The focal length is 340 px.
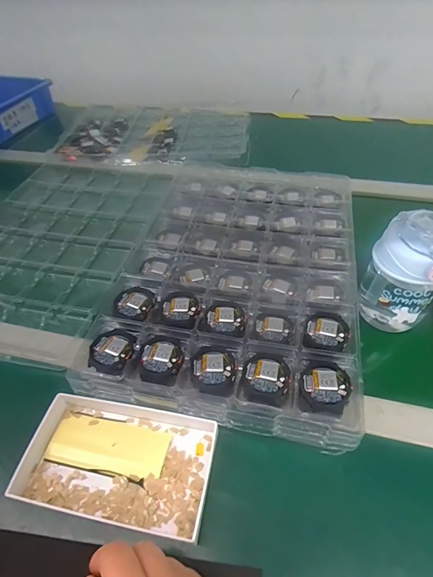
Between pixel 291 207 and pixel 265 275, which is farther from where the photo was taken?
pixel 291 207

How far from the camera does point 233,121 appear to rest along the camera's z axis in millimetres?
809

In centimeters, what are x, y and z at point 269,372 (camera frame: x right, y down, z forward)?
(5.5, 8.8, 35.0)

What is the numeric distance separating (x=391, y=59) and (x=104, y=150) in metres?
1.514

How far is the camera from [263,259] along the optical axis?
1.555 ft

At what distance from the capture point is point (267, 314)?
16.51 inches

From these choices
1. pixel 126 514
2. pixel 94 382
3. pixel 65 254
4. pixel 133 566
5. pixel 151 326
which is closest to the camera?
pixel 133 566

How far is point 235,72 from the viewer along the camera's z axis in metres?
1.463

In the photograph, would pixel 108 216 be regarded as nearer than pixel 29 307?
No

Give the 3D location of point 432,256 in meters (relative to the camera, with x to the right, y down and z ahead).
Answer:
(0.209, -0.031, 0.326)

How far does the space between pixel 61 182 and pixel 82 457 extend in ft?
1.759

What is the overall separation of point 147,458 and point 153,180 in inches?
20.51

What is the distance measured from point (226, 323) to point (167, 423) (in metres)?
0.127

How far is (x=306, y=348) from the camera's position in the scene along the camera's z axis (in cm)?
36.7

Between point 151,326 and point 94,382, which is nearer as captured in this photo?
point 94,382

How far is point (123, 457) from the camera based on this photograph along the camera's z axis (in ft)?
1.090

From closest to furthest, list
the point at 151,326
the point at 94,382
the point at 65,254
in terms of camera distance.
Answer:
the point at 94,382, the point at 151,326, the point at 65,254

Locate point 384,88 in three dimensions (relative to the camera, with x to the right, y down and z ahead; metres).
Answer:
(0.792, -0.941, 1.583)

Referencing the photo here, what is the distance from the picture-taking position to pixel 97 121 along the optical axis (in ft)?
2.775

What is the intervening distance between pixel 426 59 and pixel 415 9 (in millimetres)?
211

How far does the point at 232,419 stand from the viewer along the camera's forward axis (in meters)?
0.324

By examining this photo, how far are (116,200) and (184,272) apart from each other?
26.3 cm

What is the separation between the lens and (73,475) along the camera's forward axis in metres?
0.326
